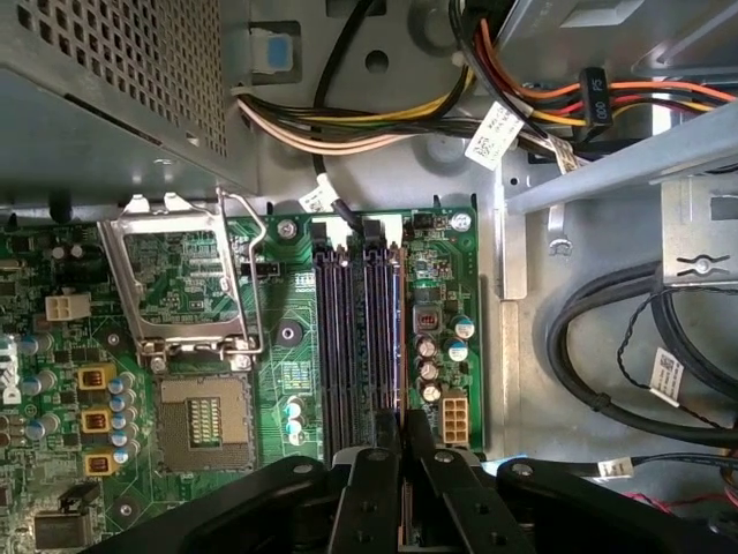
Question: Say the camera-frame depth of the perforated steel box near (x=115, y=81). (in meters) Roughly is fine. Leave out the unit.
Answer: 0.09

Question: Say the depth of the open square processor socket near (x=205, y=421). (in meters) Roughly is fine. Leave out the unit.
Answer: 0.19

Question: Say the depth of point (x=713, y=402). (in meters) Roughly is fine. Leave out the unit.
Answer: 0.20

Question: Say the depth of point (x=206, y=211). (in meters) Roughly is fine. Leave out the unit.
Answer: 0.16

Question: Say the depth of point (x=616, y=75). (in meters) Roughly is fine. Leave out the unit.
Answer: 0.17

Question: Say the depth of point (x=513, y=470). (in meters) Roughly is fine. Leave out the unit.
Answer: 0.10

